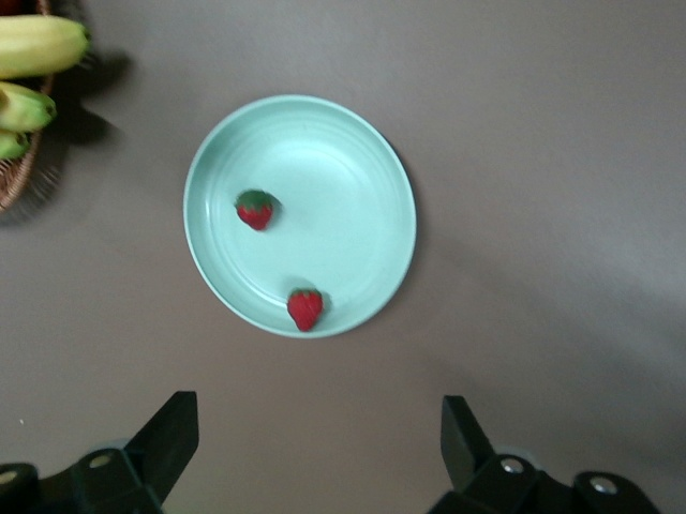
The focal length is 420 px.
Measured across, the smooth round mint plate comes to twenty centimetres.
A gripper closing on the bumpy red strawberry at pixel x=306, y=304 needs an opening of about three centimetres.
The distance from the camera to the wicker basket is thirty-nine centimetres.
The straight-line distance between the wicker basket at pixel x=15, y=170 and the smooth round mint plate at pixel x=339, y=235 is thirty-one centimetres.
